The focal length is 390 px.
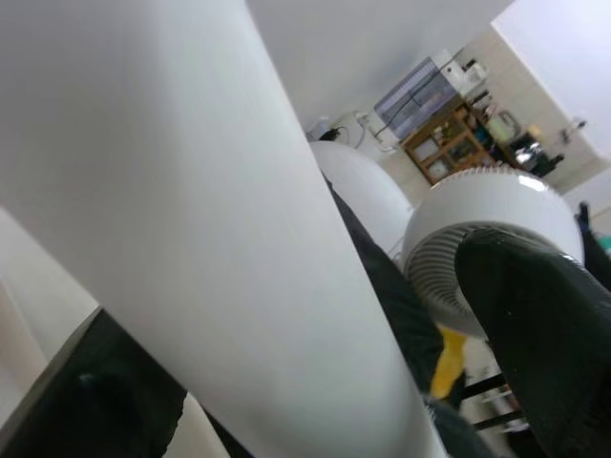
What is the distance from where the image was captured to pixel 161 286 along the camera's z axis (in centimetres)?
6.1

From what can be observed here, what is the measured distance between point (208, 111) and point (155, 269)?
2.5 cm

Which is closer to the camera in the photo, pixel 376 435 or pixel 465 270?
pixel 376 435

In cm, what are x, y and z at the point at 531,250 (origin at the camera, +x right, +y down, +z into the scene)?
(4.3, 0.5, 7.4)

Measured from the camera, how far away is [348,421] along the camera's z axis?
0.063 metres

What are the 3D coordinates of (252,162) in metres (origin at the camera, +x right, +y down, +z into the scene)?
(-0.008, -0.010, 0.059)

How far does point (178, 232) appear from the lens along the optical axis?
0.058m

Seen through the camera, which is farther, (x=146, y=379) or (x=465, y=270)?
(x=465, y=270)

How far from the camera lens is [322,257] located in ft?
0.196

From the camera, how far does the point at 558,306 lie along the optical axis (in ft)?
0.207

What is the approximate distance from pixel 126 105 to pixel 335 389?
0.052 m

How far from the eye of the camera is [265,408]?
61 millimetres

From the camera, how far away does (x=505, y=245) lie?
3.10 inches

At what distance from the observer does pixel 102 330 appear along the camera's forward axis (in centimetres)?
6.5

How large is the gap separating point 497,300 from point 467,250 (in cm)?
1.6

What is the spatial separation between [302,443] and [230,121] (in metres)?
0.052

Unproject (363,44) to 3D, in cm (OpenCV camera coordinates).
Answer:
(12.5, -40.2, 85.8)

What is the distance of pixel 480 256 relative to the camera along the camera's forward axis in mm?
85

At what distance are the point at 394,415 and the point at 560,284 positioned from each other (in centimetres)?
3.6

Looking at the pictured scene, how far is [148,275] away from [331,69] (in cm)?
90.1

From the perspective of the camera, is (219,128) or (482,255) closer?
(219,128)
